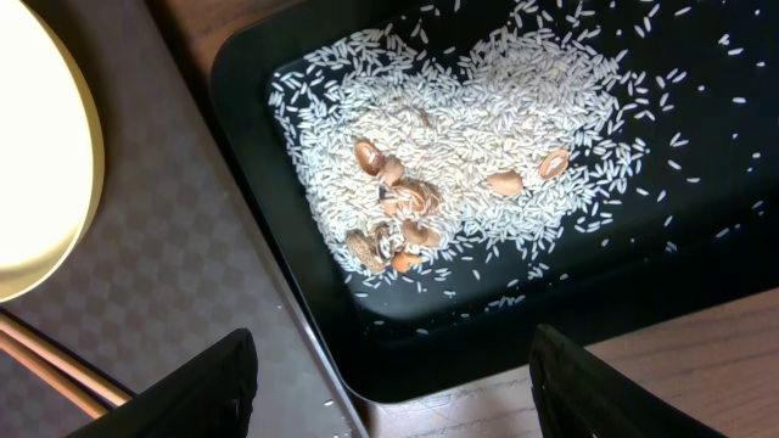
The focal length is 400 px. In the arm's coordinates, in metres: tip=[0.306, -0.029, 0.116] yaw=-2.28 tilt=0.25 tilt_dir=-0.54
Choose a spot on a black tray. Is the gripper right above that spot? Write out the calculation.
Black tray: at (634, 285)
Going straight down, the gripper lands at: (396, 241)
Gap right in the image ≈ 0.127 m
Gap up in the image ≈ -0.020 m
Image right, in the arm's axes = (cos(yaw), sin(yaw)) = (cos(-2.28), sin(-2.28)) = (-0.651, -0.759)
Image up, in the arm's axes = (-sin(yaw), cos(yaw)) = (0.759, -0.651)
Move = gap right × image right + gap up × image up = 0.127 × (-0.651, -0.759) + (-0.020) × (0.759, -0.651) = (-0.098, -0.083) m
Target = tip + move = (0.306, -0.029) + (-0.098, -0.083) = (0.208, -0.112) m
Length of the move = √((-0.098)² + (-0.083)²) = 0.128 m
Lined up (within 0.02 m)? 0.128 ≥ 0.02, so no
